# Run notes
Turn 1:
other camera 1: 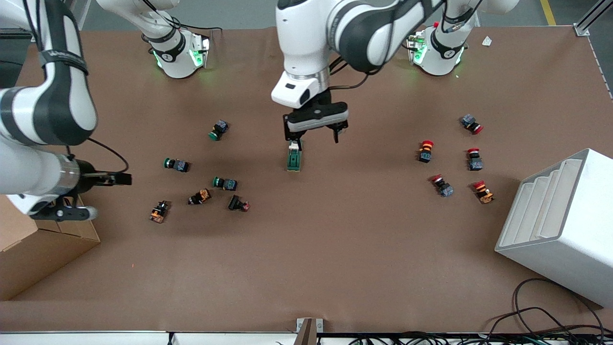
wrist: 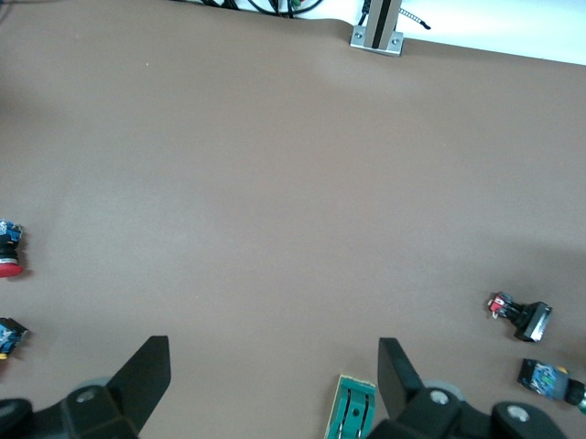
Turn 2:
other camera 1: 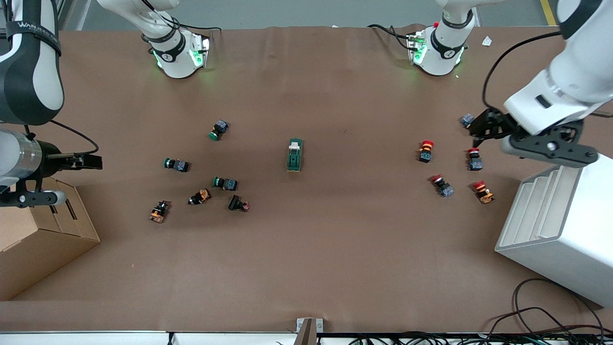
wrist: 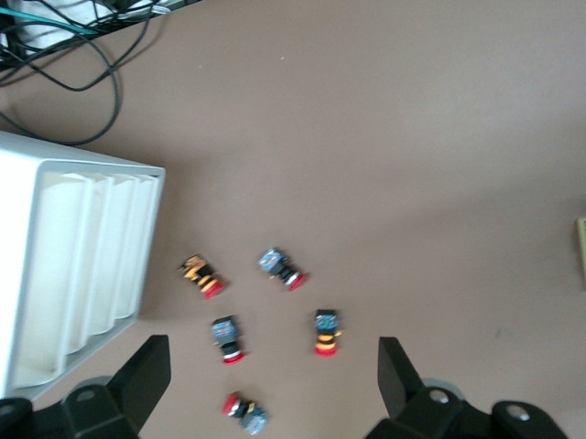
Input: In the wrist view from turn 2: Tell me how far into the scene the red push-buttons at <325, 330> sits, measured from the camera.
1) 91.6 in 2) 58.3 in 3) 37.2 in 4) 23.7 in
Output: 4)
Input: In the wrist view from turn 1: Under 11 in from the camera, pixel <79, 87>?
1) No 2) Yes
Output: 1)
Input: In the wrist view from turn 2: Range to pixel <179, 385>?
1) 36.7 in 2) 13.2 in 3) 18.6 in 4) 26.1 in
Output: 4)
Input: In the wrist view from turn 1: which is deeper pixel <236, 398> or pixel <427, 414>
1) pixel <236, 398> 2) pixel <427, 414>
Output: 1)
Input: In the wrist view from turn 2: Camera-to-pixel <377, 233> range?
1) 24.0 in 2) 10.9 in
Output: 1)
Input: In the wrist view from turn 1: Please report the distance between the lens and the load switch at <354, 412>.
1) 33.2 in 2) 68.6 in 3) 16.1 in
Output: 3)
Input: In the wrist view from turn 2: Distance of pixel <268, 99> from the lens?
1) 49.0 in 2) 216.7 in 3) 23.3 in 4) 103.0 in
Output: 3)
